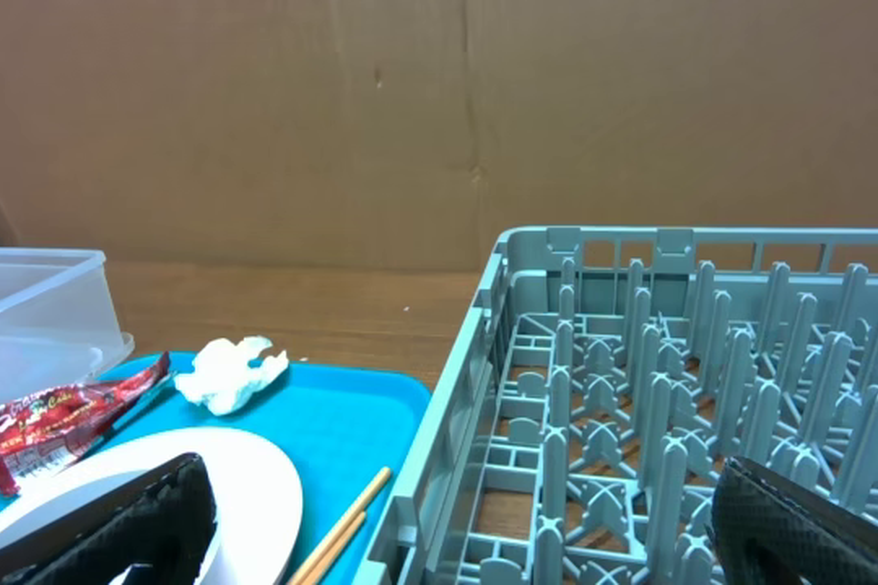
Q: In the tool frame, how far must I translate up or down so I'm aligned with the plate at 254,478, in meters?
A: down by 0.171 m
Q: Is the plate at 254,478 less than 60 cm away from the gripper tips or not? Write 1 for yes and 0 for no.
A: 1
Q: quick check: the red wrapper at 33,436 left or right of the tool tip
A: left
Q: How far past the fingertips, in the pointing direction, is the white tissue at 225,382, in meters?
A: approximately 0.268 m
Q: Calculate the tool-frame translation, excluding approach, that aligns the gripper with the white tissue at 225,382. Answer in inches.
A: left by 7.2 in, down by 6.4 in
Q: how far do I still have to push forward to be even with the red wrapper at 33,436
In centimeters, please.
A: approximately 20.9 cm
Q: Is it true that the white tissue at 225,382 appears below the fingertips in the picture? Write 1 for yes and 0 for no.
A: 0
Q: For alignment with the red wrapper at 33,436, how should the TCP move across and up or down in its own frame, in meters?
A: left by 0.293 m, down by 0.168 m
